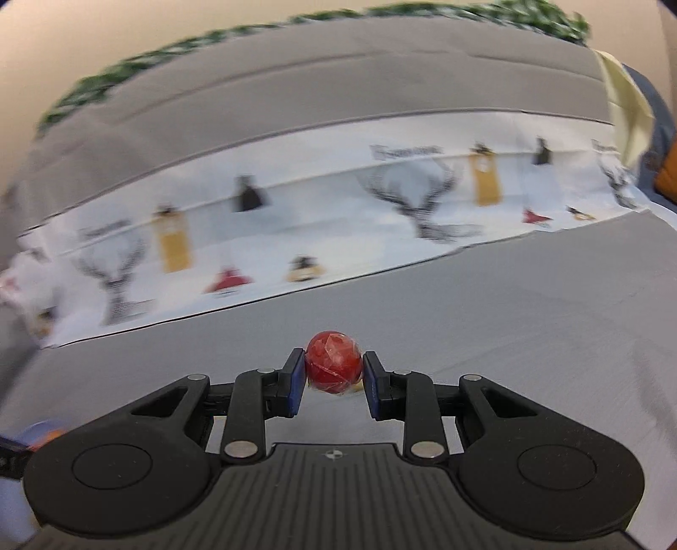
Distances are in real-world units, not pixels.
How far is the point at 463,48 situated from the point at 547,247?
16.85 inches

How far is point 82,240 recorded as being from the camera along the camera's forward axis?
1.650 ft

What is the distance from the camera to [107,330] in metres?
0.47

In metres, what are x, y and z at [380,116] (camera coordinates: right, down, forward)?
(0.078, -0.298, 0.503)

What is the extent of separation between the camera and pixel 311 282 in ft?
1.62

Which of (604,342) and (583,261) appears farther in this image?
(583,261)

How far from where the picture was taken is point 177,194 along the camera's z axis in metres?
0.51

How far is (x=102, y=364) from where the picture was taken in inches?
15.59

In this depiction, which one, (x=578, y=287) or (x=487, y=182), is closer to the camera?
(x=578, y=287)

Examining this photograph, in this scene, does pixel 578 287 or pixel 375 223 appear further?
pixel 375 223

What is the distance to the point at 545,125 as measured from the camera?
1.698ft

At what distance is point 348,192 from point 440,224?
0.18 metres

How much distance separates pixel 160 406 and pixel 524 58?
2.698 feet

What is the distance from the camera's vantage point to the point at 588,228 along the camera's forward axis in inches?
19.23

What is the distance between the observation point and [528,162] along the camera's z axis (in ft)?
1.77

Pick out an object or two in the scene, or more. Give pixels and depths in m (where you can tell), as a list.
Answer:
- orange cushion (669, 178)
- white printed cloth (296, 237): 0.554 m

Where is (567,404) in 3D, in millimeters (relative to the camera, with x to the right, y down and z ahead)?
(232, 120, 237)

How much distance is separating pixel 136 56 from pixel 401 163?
2.215ft
